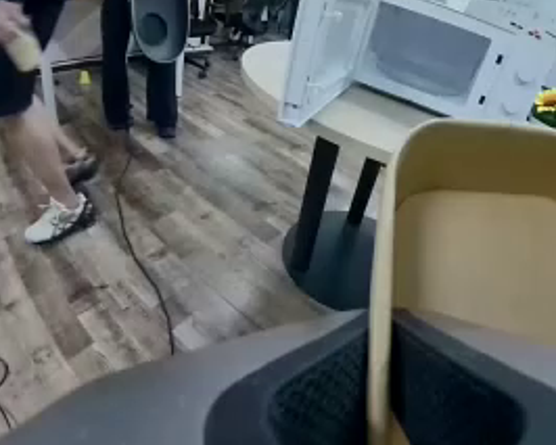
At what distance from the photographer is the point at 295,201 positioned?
5.021ft

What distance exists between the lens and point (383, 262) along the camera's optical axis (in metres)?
0.101

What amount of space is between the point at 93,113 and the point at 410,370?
231.0cm

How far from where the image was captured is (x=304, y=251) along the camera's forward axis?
1.154 metres

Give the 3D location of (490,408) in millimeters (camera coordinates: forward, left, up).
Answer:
(58, -44, -45)

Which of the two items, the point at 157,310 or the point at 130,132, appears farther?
the point at 130,132

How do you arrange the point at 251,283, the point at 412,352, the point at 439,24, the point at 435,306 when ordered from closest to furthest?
1. the point at 412,352
2. the point at 435,306
3. the point at 439,24
4. the point at 251,283

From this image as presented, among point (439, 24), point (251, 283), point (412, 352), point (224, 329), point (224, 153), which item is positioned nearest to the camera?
point (412, 352)

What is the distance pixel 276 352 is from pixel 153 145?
186.0cm

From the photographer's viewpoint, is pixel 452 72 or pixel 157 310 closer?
pixel 452 72

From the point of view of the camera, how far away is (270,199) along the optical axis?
1529mm

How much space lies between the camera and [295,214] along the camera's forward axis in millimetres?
1470

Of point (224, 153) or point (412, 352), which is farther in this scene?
point (224, 153)

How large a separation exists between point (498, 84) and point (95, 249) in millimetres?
1392

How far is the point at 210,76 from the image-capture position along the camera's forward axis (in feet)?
8.803

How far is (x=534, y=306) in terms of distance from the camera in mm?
114

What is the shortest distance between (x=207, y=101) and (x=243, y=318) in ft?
5.713

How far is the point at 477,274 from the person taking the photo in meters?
0.123

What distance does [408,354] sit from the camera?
0.290 ft

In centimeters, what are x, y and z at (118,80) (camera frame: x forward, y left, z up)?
(162.7, 90.8, 72.1)

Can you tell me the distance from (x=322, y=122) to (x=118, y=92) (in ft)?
5.230

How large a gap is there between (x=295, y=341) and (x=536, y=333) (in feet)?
0.369

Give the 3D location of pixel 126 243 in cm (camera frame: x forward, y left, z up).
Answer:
(124.1, 57.7, -9.0)
